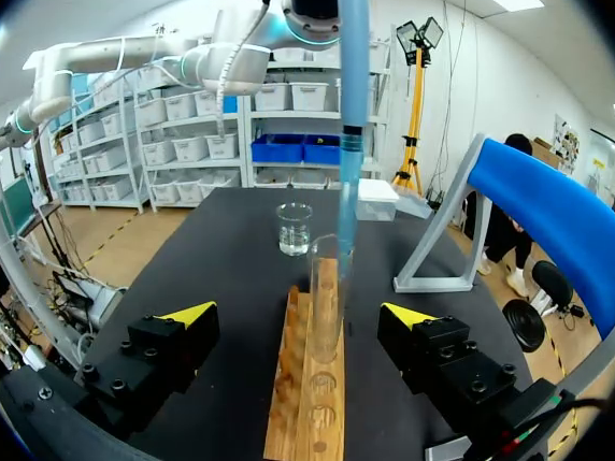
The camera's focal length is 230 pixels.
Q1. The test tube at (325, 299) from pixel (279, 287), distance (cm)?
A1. 24 centimeters.

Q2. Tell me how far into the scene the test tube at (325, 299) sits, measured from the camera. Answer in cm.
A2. 13 centimeters.

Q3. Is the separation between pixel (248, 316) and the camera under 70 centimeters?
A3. Yes.

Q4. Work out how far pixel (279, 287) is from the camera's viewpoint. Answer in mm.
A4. 361 millimeters.

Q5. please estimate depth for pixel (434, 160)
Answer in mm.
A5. 2193 millimeters.

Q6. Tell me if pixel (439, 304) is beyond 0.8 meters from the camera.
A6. No.

